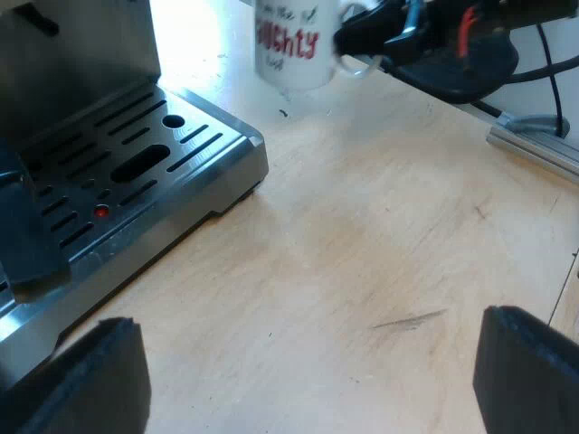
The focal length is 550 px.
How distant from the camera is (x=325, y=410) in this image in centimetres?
37.8

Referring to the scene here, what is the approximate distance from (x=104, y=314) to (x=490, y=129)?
1.487 feet

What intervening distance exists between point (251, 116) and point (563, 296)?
348 mm

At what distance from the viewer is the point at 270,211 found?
1.628 ft

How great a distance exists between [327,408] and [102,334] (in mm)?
299

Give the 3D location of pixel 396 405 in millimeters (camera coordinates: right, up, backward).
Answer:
(70, -123, -388)

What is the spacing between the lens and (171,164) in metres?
0.435

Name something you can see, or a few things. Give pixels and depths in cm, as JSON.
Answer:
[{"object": "white mug", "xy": [289, 45], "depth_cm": 46.4}, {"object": "metal rail", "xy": [538, 145], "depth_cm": 59.5}, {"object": "table", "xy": [362, 253], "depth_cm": 48.0}]

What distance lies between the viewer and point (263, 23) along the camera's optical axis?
46.2cm

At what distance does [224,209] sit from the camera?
1.558 ft

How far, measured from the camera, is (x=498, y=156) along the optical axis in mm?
606

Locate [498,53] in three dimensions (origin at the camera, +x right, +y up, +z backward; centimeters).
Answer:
(41.7, 36.7, -114.7)

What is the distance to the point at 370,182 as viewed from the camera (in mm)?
545

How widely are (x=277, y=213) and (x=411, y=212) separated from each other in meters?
0.130

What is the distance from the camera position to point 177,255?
44.6 cm

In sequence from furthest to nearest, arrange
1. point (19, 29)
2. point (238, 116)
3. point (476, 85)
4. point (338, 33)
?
1. point (476, 85)
2. point (238, 116)
3. point (338, 33)
4. point (19, 29)

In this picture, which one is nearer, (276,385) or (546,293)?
(276,385)
